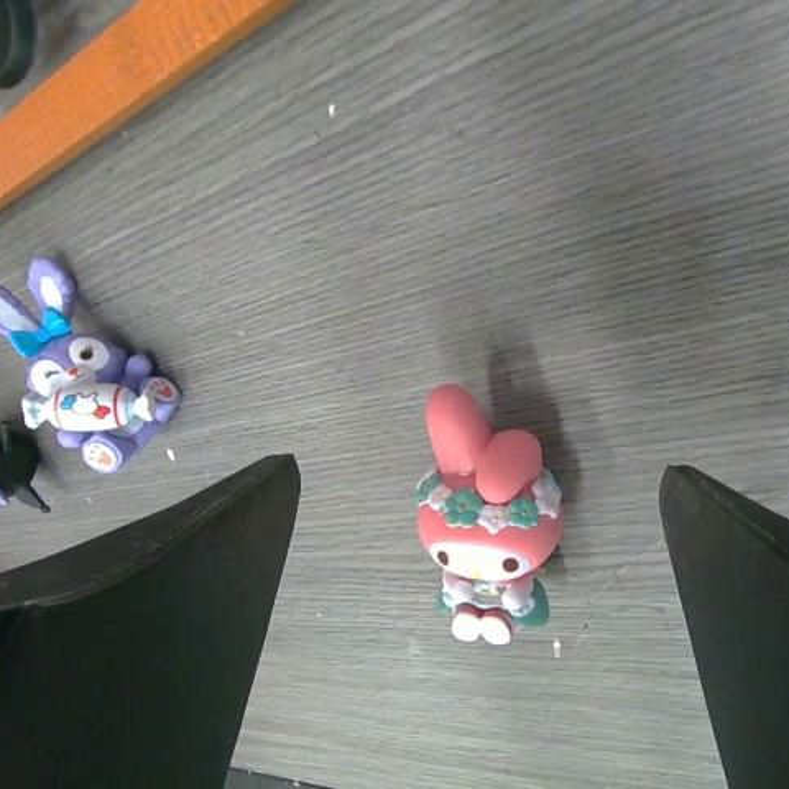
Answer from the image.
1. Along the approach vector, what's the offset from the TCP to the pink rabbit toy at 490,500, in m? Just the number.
0.009
